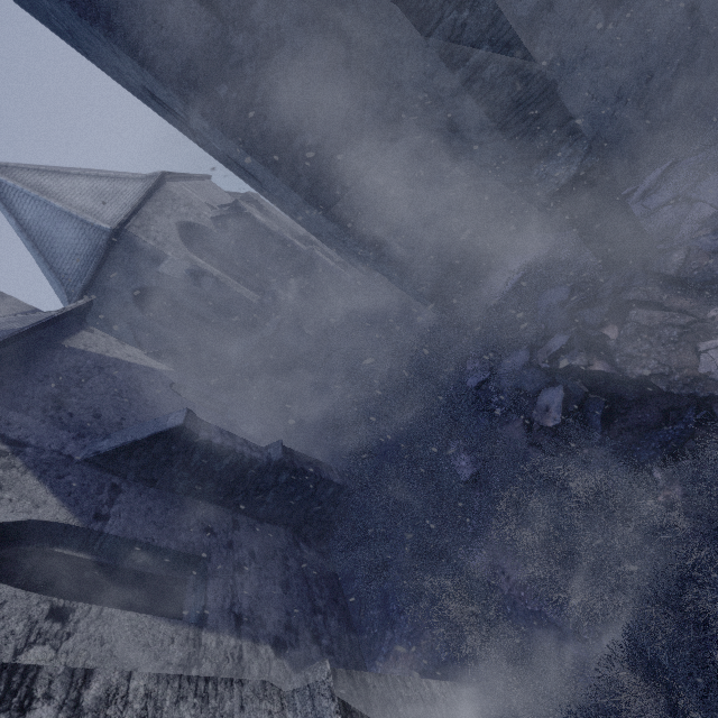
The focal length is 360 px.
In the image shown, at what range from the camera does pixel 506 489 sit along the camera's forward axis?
4.90 m

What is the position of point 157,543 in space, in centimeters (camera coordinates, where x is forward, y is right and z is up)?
(525, -295, -270)

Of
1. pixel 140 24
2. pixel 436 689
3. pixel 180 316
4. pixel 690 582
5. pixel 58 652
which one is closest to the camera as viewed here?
pixel 690 582

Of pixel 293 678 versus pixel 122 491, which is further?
pixel 122 491

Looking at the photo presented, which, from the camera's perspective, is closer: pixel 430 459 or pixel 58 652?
pixel 58 652

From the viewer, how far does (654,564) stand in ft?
11.4

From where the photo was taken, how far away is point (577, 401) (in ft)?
14.5

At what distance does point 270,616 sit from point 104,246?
10.9 metres

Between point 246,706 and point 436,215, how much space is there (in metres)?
7.84

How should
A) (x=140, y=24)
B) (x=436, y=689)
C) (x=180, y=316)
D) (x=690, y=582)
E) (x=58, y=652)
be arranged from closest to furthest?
1. (x=690, y=582)
2. (x=58, y=652)
3. (x=436, y=689)
4. (x=140, y=24)
5. (x=180, y=316)

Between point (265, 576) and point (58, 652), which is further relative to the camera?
point (265, 576)

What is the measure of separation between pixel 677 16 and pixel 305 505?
1005 cm

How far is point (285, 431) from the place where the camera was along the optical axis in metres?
13.0

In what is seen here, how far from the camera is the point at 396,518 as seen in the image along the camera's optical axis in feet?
20.1

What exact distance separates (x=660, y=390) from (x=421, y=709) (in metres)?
4.14

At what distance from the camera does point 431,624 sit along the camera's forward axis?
5.11 meters

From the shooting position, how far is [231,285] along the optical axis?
1250 centimetres

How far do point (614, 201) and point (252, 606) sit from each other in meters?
7.37

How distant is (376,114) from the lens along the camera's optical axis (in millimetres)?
6590

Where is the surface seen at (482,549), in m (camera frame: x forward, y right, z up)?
(5.04, 1.74, -2.67)

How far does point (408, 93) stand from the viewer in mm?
6191

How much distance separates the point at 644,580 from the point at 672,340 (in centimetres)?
244

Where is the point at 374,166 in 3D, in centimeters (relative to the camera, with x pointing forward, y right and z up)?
(684, 29, 367)
